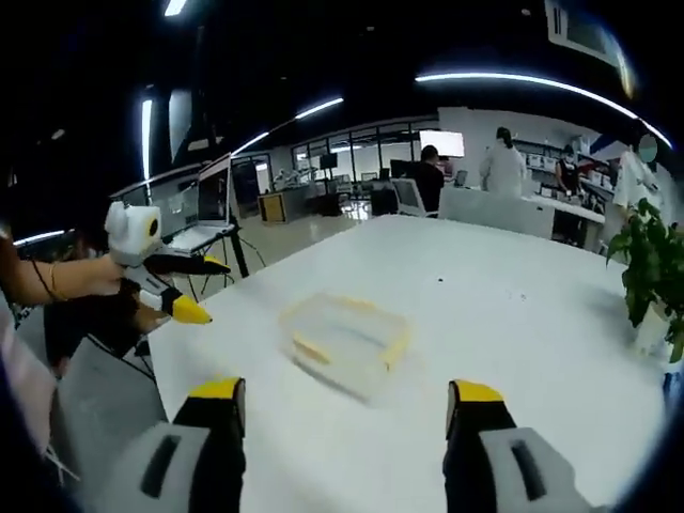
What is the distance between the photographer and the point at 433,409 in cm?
22.4

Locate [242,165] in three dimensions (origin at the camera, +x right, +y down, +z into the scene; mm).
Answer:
(-2564, -2707, 4755)

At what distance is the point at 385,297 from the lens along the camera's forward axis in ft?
1.53

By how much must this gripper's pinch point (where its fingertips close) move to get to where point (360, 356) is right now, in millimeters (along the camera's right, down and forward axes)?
(14, 73, 201)

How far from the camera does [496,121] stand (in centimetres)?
301.3

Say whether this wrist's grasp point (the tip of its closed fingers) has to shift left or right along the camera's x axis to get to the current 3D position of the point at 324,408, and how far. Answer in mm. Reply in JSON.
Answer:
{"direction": "left", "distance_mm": 37}

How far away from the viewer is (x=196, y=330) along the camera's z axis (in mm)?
417

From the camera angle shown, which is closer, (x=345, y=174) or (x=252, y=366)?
(x=252, y=366)

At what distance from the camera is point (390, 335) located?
1.190 feet

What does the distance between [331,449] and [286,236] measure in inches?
143.75

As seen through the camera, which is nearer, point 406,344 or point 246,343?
point 406,344

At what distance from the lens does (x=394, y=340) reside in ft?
1.14

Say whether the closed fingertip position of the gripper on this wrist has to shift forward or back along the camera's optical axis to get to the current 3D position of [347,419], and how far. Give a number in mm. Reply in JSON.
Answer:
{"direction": "forward", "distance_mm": 104}

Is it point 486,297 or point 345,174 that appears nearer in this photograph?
point 486,297

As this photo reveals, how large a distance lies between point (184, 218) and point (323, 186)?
11.566 ft

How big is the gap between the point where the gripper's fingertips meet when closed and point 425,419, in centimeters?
17.1

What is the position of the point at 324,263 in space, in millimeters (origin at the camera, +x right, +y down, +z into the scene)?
(-60, -28, 668)

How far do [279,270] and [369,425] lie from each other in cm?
53.0

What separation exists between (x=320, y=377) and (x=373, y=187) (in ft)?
14.04

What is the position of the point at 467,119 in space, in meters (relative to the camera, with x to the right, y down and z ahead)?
(2.588, -3.239, 3.377)

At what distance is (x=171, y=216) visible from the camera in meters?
4.09

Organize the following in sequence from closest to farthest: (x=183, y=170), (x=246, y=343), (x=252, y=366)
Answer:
(x=252, y=366), (x=246, y=343), (x=183, y=170)

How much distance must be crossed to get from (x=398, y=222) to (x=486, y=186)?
5.522ft

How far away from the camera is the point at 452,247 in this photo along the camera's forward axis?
681 millimetres

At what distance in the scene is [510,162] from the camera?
1550 mm

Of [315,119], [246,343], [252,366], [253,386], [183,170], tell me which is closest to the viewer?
[253,386]

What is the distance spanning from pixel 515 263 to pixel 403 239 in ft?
1.33
